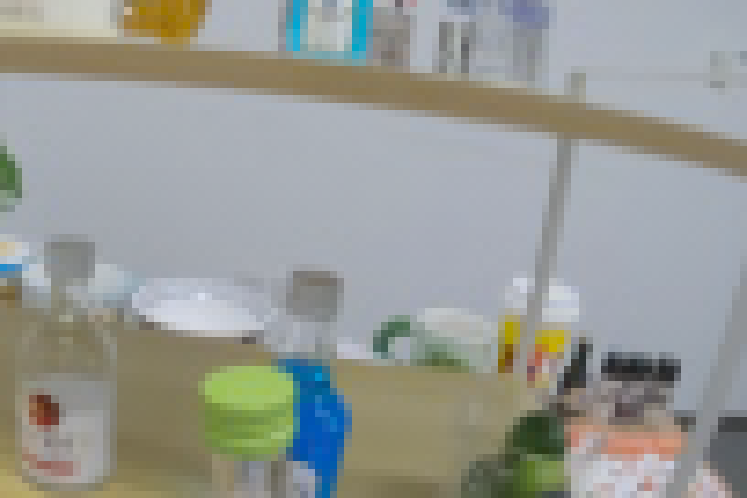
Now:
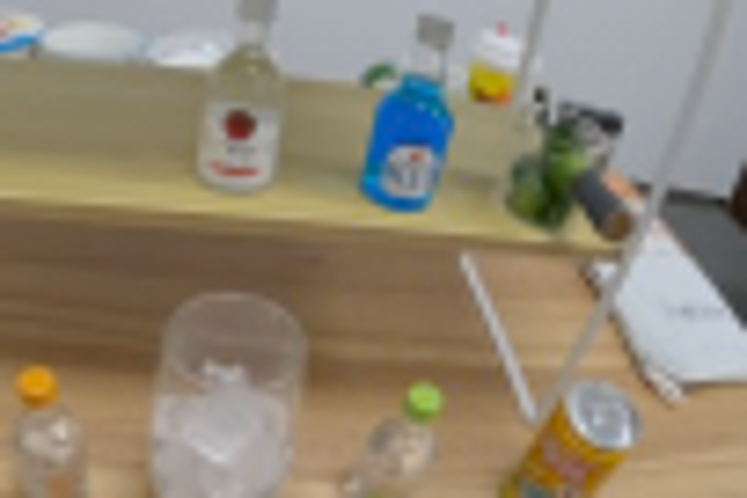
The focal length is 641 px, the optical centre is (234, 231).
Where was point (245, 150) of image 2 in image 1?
[58, 441]
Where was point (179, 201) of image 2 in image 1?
out of view
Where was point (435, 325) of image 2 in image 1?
out of view
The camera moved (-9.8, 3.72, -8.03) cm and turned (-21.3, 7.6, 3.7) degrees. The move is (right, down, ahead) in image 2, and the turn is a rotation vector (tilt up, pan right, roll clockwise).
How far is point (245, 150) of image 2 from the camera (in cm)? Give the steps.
Same point in image 1: (58, 441)
Lens distortion: too large to triangulate
Estimated depth ≈ 30.5 cm
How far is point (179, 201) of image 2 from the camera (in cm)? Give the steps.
Same point in image 1: out of view, so can't triangulate
Estimated depth ≈ 31.4 cm
